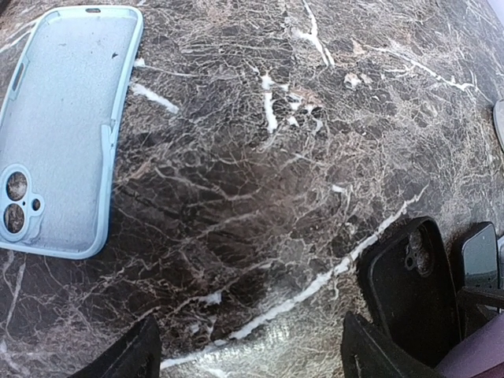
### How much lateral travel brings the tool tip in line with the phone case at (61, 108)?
10.5cm left.

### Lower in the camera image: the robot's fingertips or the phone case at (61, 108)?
The robot's fingertips.

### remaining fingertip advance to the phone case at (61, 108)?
6.6cm.

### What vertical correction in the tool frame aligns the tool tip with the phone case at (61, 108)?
7.9cm up.

